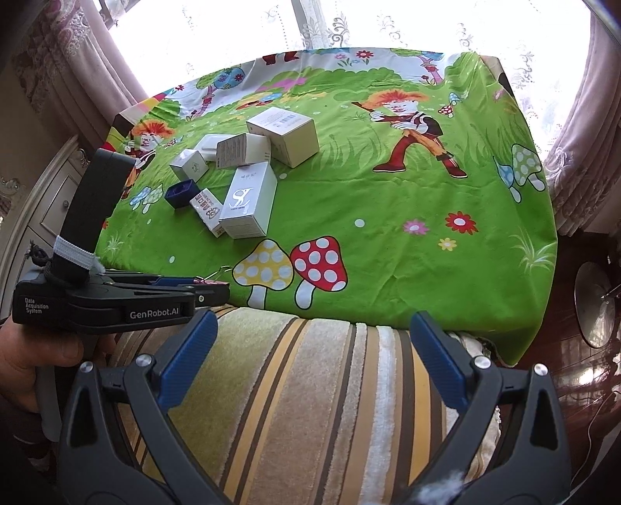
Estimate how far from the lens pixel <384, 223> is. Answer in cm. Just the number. 22.7
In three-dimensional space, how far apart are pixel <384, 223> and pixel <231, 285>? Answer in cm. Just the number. 16.3
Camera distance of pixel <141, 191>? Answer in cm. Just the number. 37.3
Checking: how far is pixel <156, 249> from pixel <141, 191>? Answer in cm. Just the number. 19.2
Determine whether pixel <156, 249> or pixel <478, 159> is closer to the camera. pixel <478, 159>
